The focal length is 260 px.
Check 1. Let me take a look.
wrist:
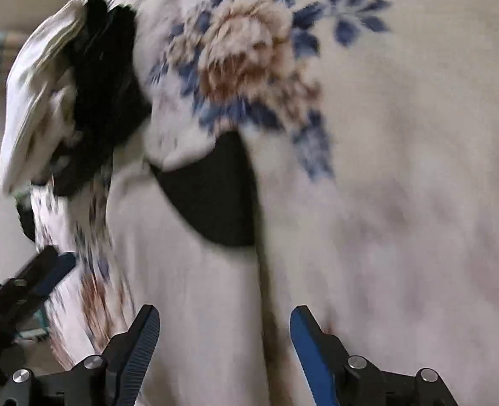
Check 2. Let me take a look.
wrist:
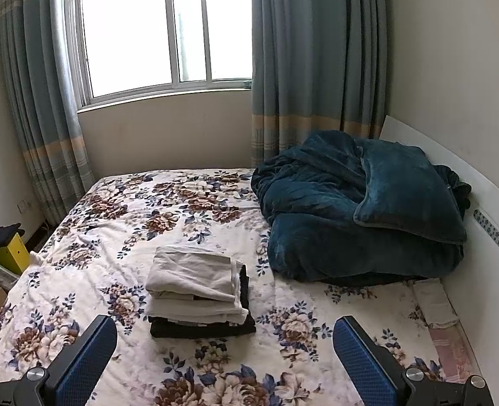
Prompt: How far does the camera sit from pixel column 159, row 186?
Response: 1391 mm.

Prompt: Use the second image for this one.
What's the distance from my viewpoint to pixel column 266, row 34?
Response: 1249 mm.

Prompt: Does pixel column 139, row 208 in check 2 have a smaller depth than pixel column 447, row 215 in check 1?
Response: No.

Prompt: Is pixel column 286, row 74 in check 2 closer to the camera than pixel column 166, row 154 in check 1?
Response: No.

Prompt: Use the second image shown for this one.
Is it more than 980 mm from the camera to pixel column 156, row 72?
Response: Yes.

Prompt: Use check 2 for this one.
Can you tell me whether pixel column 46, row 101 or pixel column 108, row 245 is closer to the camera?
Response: Pixel column 108, row 245.

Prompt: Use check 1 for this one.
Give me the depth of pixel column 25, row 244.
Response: 1467 mm.

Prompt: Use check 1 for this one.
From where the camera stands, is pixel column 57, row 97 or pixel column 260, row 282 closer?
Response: Pixel column 260, row 282.

